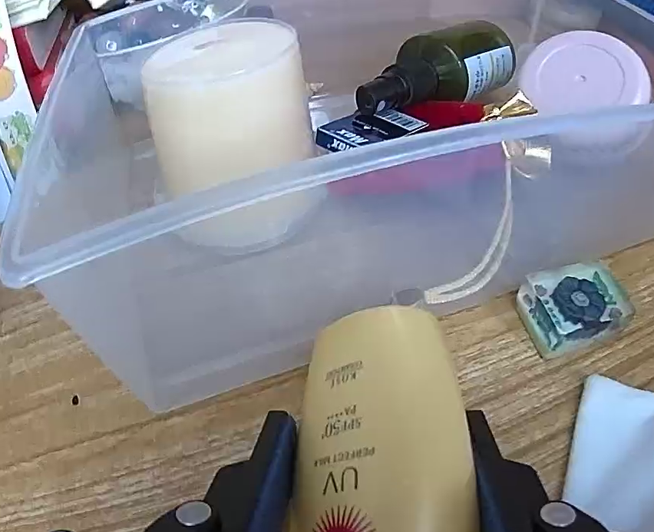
pixel (x=277, y=226) or pixel (x=628, y=419) in front	Pixel (x=277, y=226).
estimated depth of pixel (x=183, y=323)	10.4 cm.
pixel (x=170, y=170) camera distance	14.9 cm.
